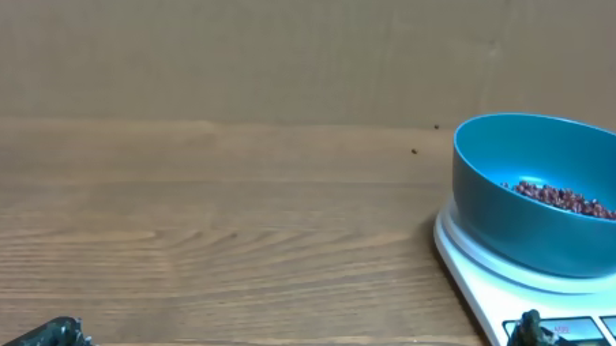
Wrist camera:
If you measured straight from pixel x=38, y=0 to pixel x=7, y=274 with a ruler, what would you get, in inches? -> ~13.8 in
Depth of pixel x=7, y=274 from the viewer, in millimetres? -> Maybe 329 mm.
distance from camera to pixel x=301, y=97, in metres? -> About 0.606 m.
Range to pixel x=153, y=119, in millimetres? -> That's 599 mm.
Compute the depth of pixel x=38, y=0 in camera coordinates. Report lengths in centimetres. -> Roughly 52.0 cm from the viewpoint.
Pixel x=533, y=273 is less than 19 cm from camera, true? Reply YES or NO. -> NO
